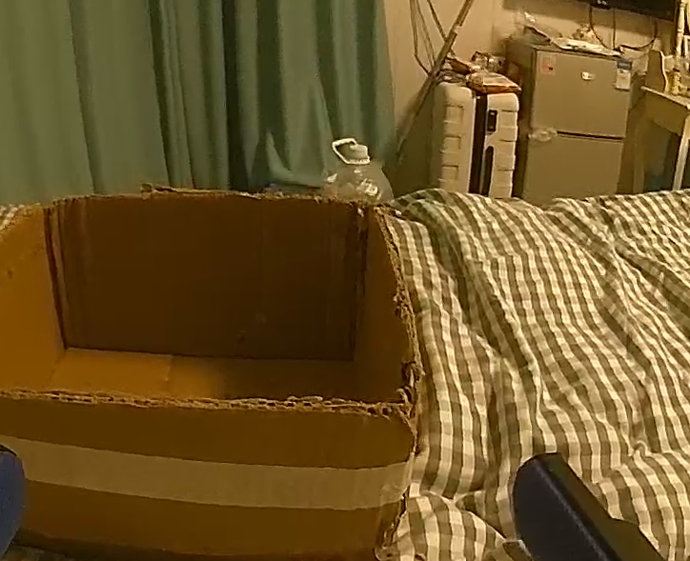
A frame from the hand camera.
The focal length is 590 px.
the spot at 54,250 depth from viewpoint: 43 centimetres.
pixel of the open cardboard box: 169,405
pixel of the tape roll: Tape roll not visible.
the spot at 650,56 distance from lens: 212 centimetres.
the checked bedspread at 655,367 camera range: 45 centimetres.
